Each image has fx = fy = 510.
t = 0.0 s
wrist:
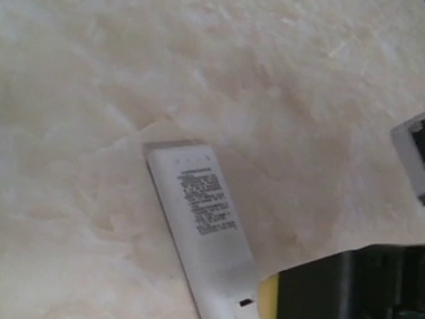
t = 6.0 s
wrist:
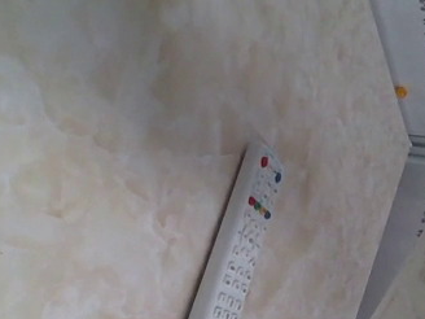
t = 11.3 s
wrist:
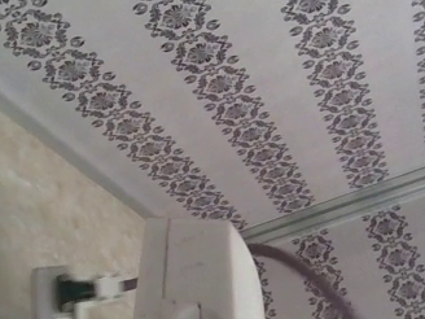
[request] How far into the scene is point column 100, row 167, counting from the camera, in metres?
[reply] It's roughly 0.73 meters from the lens.
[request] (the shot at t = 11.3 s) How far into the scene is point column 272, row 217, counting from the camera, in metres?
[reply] It's about 0.95 meters away.
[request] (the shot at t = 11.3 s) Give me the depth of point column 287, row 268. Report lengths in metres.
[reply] Point column 287, row 268 sits about 0.94 meters away.
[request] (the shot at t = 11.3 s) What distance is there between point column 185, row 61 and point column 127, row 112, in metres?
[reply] That's roughly 0.11 meters.
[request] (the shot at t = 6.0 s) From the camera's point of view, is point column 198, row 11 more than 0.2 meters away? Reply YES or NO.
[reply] YES
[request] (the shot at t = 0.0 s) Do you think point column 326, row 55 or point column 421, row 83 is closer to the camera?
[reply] Point column 326, row 55 is in front.
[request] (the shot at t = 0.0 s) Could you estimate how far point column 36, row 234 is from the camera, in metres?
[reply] 0.27 meters or so.
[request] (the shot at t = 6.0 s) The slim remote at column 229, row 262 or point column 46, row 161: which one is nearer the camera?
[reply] That's point column 46, row 161.
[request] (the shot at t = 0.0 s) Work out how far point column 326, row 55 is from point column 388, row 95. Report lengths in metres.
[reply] My estimate is 0.09 meters.
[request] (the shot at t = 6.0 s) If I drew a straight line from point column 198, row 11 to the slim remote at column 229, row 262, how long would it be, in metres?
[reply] Close to 0.17 meters.
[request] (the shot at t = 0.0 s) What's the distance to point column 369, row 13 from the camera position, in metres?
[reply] The depth is 0.61 meters.
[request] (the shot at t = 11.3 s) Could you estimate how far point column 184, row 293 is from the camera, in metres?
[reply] Around 0.06 meters.
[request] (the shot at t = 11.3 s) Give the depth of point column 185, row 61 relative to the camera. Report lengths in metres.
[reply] Estimated at 0.60 meters.
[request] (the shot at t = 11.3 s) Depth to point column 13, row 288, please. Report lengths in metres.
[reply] Approximately 0.45 meters.
